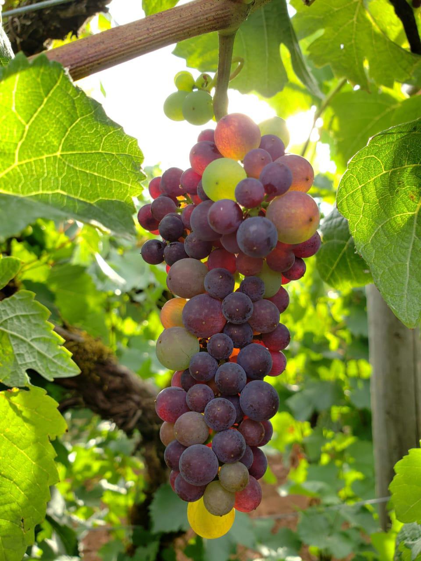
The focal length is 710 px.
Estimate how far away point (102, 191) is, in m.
0.229
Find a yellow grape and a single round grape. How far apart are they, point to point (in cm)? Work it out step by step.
Yellow grape: at (208, 520), depth ≈ 25.6 cm
Single round grape: at (294, 216), depth ≈ 24.4 cm
Offset in the image plane ≈ 11.2 cm
Depth offset = 25.6 - 24.4 = 1.2 cm
Total distance = √(offset in the image plane² + depth offset²) = √(11.2² + 1.2²) = 11.3 cm
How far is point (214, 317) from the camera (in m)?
0.257
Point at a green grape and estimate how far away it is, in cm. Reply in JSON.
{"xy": [222, 178], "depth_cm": 24.9}
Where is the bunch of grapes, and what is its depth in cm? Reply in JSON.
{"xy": [226, 305], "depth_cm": 25.3}
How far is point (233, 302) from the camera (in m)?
0.251
